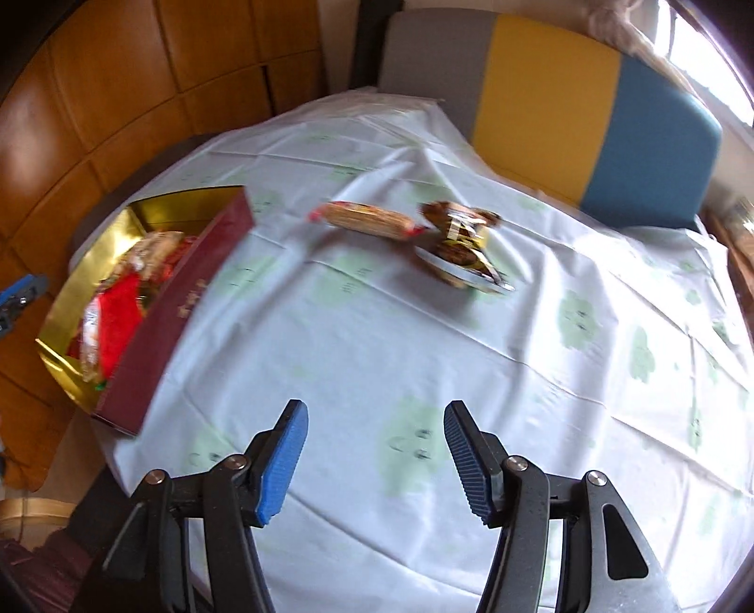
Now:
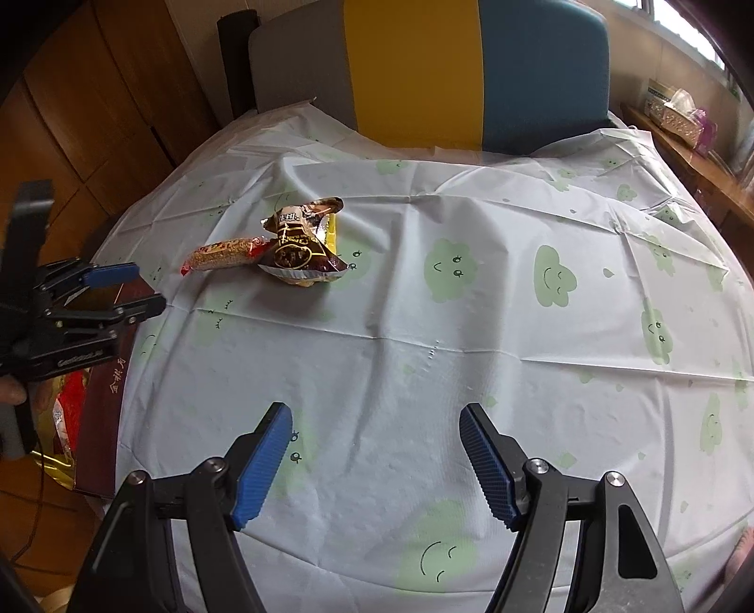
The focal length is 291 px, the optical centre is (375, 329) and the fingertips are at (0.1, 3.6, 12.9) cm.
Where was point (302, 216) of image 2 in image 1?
[467, 219]
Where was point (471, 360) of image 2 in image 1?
[581, 405]
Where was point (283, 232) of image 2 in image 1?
[456, 227]
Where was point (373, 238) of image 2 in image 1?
[518, 266]
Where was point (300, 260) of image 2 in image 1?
[467, 261]
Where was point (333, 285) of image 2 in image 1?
[481, 297]
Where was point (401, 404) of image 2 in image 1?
[526, 427]
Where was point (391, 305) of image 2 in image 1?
[532, 335]
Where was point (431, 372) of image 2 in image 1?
[552, 406]
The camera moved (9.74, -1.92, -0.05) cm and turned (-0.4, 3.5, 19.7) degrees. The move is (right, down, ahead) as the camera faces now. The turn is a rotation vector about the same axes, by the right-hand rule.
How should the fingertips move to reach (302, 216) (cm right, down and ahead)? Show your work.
Same point in image 1: (467, 219)
Lens distortion: too large to triangulate
Estimated depth ≈ 24.2 cm
Right of the camera ≈ -6.5 cm
Down from the camera ≈ -10.1 cm
Offset = (right, down, depth) − fingertips = (-6.5, -10.1, 24.2) − (0.1, 3.6, 12.9) = (-6.6, -13.7, 11.3) cm
Between the fingers? no
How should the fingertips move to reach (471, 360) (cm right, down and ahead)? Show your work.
Same point in image 1: (581, 405)
Lens distortion: too large to triangulate
Estimated depth ≈ 19.4 cm
Right of the camera ≈ 6.7 cm
Down from the camera ≈ 2.2 cm
Offset = (right, down, depth) − fingertips = (6.7, 2.2, 19.4) − (0.1, 3.6, 12.9) = (6.6, -1.4, 6.5) cm
Between the fingers? no
